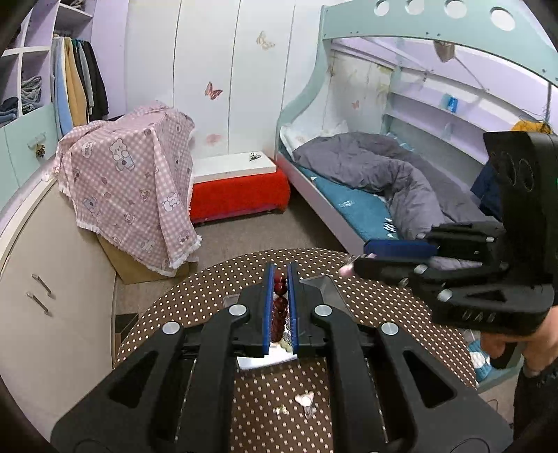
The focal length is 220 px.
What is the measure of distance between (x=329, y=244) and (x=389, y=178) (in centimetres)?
60.2

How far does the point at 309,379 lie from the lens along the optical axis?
0.213m

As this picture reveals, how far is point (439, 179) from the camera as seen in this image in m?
1.071

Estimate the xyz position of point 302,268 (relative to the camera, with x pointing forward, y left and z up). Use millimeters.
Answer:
(362, -39, -91)

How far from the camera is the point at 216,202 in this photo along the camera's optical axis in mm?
1349

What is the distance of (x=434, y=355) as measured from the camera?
8.67 inches

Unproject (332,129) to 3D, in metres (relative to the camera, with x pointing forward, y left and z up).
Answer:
(1.709, -0.451, 0.735)

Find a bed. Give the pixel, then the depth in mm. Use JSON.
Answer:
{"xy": [366, 194], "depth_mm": 1151}

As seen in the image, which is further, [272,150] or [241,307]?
[272,150]

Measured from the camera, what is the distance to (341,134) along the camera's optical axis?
1.490 metres

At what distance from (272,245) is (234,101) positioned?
102.2 cm

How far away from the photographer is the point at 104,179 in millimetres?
634

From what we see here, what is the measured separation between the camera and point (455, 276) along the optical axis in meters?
0.086

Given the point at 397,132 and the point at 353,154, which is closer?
the point at 353,154

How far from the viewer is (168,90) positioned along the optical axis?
109.3 cm

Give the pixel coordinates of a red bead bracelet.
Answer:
[279,306]

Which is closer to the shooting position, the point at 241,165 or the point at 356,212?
the point at 356,212

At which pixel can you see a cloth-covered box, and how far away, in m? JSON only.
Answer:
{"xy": [129, 181], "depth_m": 0.683}

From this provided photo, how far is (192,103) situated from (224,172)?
54.7cm

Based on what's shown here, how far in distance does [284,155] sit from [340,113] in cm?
67.1
